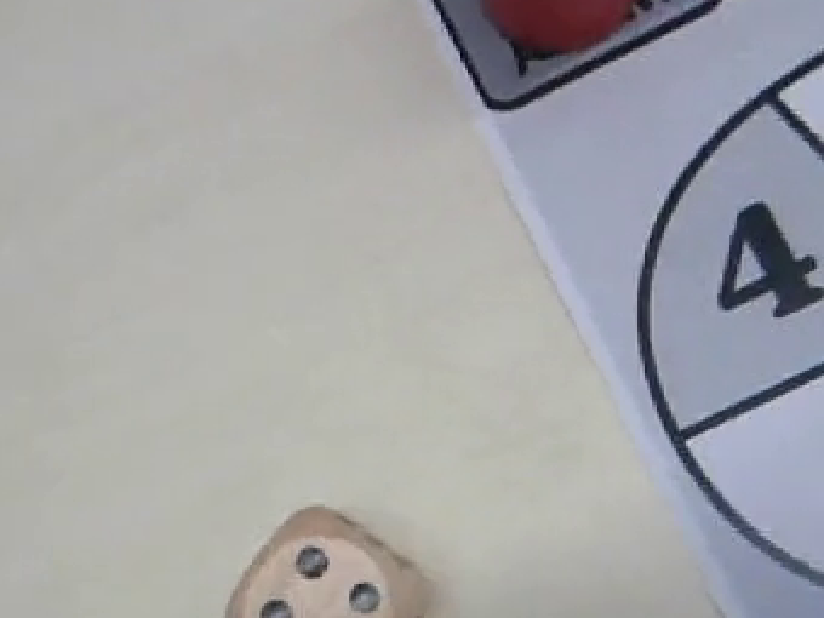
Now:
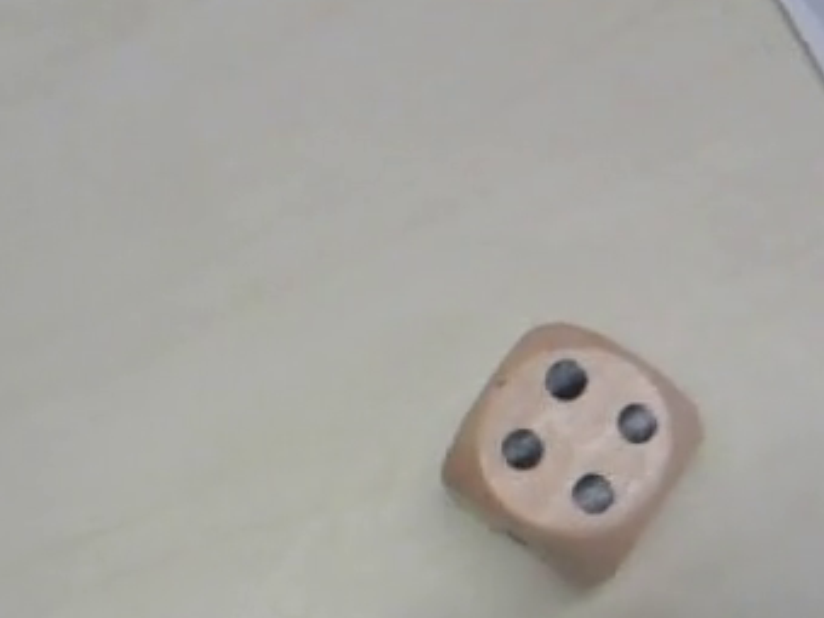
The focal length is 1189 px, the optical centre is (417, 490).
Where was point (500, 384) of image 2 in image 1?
[262, 562]
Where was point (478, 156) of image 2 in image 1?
[283, 346]
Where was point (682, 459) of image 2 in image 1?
[409, 617]
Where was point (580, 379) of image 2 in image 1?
[322, 562]
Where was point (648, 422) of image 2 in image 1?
[372, 597]
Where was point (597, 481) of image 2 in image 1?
out of view
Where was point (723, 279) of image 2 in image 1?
[473, 457]
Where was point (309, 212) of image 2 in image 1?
[145, 387]
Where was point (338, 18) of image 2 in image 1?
[174, 224]
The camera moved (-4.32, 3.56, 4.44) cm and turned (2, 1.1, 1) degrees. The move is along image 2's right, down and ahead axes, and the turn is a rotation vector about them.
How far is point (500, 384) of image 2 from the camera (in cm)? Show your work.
Same point in image 1: (262, 562)
Lens distortion: small
Corrected for the turn = (262, 562) rotated by (-2, -1.1, -1) degrees = (240, 607)
Disparity in x = 240 - 500 = -260 px
Pixels from centre = 240 - 417 = -177 px
Depth = (focal length * move right - pixels from centre * move ahead) / disparity = (1189 * (-4.32) - (-177) * 4.44) / (-260) = (-5136.48 - (-785.88)) / (-260) = -4350.6 / (-260) = 16.7 cm
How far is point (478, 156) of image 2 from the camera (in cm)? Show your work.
Same point in image 1: (283, 346)
Lens distortion: small
Corrected for the turn = (283, 346) rotated by (-2, -1.1, -1) degrees = (258, 390)
Disparity in y = 390 - 156 = 234 px
Pixels from centre = 390 - 490 = -100 px
Depth = (focal length * move down - pixels from centre * move ahead) / disparity = (1189 * 3.56 - (-100) * 4.44) / 234 = (4232.84 - (-444)) / 234 = 4676.84 / 234 = 20.0 cm
